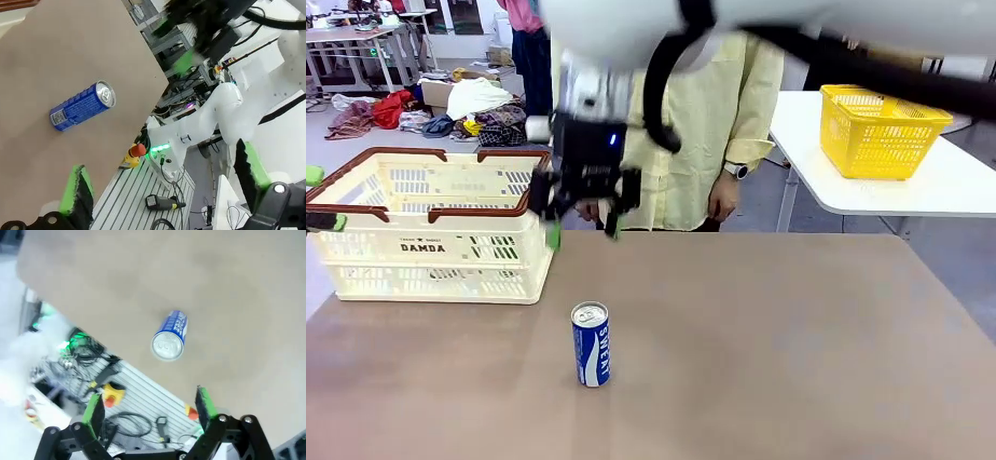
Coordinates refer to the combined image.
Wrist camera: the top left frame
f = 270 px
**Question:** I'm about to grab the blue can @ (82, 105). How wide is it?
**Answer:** 49 mm.

